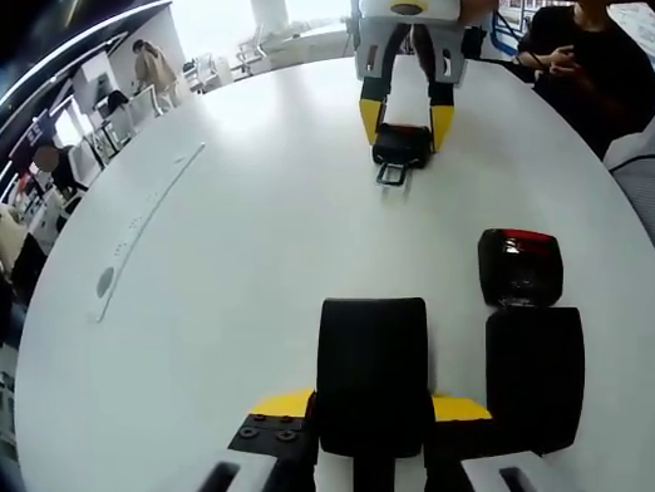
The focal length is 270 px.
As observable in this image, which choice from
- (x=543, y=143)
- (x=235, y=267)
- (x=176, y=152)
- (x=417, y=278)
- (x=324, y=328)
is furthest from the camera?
(x=176, y=152)

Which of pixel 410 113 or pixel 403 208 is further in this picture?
pixel 410 113

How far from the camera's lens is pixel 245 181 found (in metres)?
0.26

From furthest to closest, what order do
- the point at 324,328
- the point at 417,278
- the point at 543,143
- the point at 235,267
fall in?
the point at 543,143 → the point at 235,267 → the point at 417,278 → the point at 324,328

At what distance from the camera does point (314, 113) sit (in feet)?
1.12

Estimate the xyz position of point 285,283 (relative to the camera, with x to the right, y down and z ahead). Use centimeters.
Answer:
(-2.8, 2.4, 17.2)

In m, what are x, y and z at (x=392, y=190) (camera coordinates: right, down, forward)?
(0.051, -0.045, 0.206)

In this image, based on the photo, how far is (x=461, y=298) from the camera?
138mm

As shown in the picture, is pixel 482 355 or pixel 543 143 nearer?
pixel 482 355

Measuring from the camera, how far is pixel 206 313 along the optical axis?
0.17 m

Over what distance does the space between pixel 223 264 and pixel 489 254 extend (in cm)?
18.3

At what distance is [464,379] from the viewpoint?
0.11 meters

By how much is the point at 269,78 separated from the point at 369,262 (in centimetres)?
63.5

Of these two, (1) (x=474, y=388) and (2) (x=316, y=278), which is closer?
(1) (x=474, y=388)

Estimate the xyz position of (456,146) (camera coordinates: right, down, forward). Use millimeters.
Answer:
(127, -105, 234)

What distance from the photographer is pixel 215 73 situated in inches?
109.45

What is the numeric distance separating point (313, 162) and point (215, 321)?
172 mm

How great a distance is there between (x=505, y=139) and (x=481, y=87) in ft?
0.70

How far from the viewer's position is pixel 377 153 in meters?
0.22

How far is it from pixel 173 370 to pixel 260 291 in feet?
0.28

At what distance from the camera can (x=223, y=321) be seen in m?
0.16

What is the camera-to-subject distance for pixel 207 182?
0.28 m

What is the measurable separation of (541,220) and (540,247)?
0.07 meters
